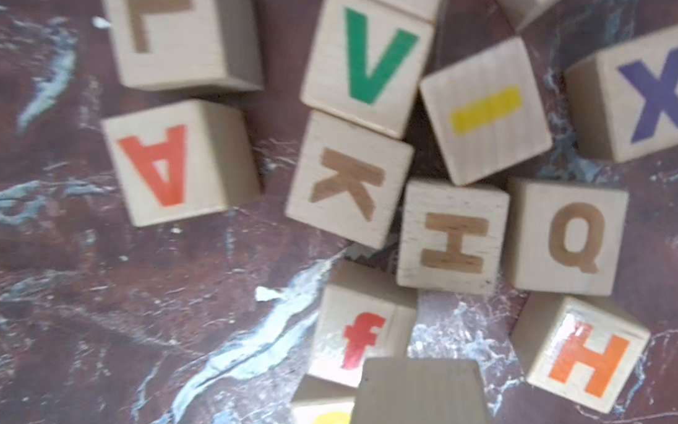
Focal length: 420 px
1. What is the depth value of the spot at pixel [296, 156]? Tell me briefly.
About 15.6 cm from the camera.
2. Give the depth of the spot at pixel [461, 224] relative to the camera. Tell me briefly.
The spot at pixel [461, 224] sits about 11.8 cm away.
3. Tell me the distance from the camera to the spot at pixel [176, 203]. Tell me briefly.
The spot at pixel [176, 203] sits about 13.4 cm away.
